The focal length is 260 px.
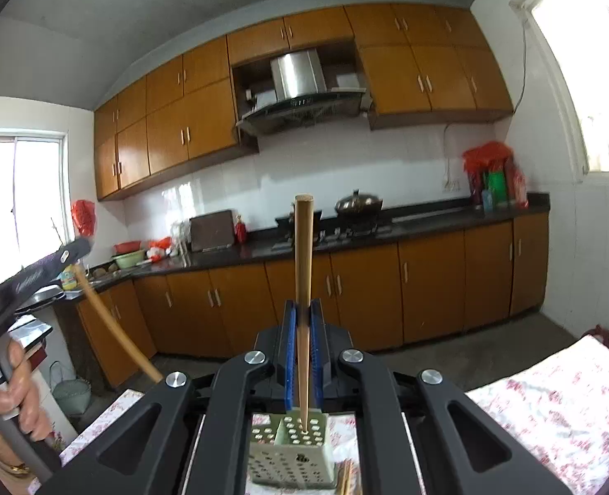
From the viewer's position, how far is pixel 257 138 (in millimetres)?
1869

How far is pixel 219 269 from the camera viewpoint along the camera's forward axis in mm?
1496

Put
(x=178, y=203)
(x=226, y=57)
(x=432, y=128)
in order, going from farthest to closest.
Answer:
1. (x=178, y=203)
2. (x=432, y=128)
3. (x=226, y=57)

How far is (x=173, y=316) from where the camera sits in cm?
164.1

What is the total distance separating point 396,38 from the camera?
1.225 meters

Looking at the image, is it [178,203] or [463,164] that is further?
[178,203]

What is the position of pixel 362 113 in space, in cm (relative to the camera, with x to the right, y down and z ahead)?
(43.7, -100.3, 169.3)

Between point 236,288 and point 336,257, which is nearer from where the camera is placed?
point 336,257

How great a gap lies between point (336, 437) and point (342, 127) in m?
1.894

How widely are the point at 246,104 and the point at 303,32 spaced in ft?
2.318

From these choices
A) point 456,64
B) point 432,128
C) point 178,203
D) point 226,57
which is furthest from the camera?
point 178,203

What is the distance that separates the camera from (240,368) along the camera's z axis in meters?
0.073

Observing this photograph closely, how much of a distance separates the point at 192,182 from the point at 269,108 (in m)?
1.046

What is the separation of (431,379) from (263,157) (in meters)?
2.018

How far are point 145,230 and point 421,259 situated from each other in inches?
95.53

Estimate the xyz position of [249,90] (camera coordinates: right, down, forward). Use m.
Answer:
(-0.442, -1.254, 1.735)

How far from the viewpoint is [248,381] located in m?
0.069

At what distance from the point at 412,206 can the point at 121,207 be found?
2.767 m

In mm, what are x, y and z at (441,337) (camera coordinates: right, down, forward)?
(900, 595, 1433)

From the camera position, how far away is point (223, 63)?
1431 mm

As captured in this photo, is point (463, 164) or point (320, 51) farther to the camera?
point (463, 164)

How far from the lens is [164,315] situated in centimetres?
165.3

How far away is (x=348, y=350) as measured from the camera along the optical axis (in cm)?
8.1
